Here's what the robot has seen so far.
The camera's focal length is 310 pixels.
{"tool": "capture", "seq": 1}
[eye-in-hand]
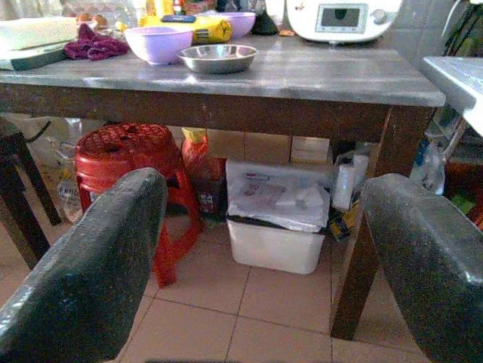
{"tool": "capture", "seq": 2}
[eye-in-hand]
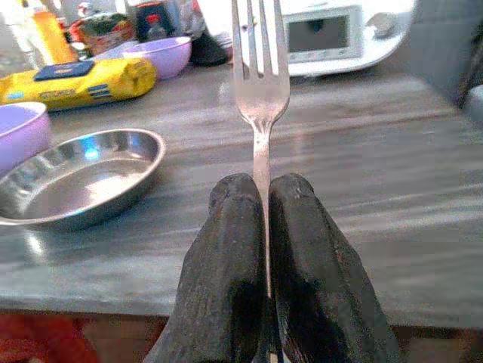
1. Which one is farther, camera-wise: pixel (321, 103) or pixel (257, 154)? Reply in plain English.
Out of pixel (321, 103) and pixel (257, 154), the one further from the camera is pixel (321, 103).
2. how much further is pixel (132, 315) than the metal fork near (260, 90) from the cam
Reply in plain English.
Compared with the metal fork near (260, 90), pixel (132, 315) is farther from the lens by 6.6cm.
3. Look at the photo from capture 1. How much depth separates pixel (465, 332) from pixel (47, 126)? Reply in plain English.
The difference in camera distance, pixel (47, 126) minus pixel (465, 332), is 116.2cm.
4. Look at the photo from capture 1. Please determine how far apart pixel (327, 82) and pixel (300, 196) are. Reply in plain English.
The real-world distance between pixel (327, 82) and pixel (300, 196) is approximately 50.6cm.
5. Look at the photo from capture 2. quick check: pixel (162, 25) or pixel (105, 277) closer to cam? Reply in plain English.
Of pixel (162, 25) and pixel (105, 277), the shallower in depth is pixel (105, 277).
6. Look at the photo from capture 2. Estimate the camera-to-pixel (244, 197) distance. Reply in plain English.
The range from the camera to pixel (244, 197) is 7.8cm.
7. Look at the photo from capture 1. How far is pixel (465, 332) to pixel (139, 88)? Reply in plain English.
Taking depth into account, pixel (465, 332) and pixel (139, 88) are 56.5cm apart.
